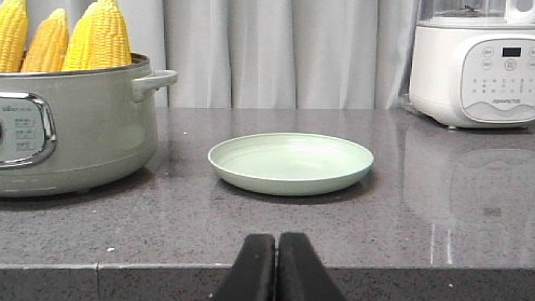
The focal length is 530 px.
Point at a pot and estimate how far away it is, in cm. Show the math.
Pixel: (60, 132)
Edges: (54, 74), (55, 194)
Span in the image = sqrt((55 - 54)**2 + (194 - 74)**2) = 120 px
Physical span ~ 12.1 cm
Distance = focal length * physical span / span in the image = 530 * 12.1 / 120 = 53.4 cm
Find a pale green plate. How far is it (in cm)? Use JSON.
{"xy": [282, 164], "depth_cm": 66.9}
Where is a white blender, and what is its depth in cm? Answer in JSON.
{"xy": [483, 59], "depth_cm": 81.8}
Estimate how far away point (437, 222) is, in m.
0.518
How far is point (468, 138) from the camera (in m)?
0.832
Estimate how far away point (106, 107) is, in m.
0.549
